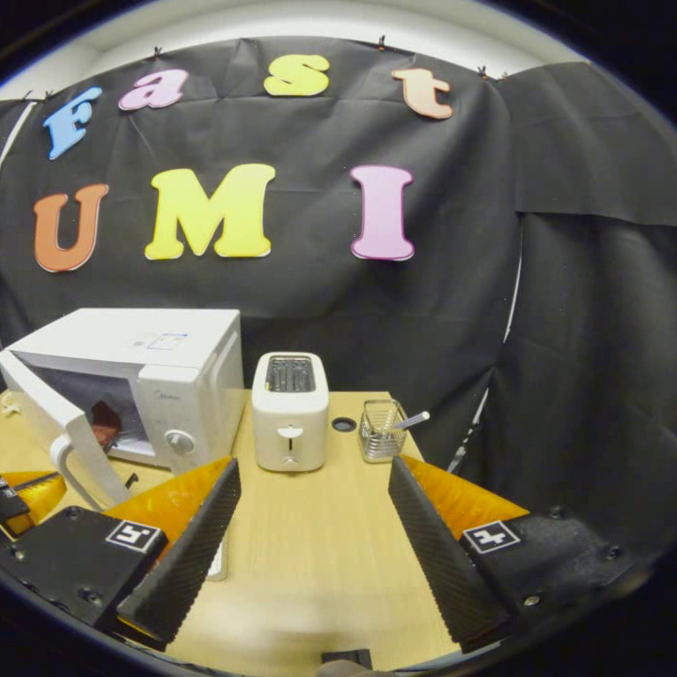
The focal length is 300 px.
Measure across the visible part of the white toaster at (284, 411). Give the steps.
Physical size ≈ 11.7 cm
Edges: (252, 411), (327, 411)
Apparent size = 327 - 252 = 75 px
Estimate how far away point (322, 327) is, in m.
0.828
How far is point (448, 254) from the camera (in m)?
0.750
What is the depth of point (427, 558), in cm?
7.5
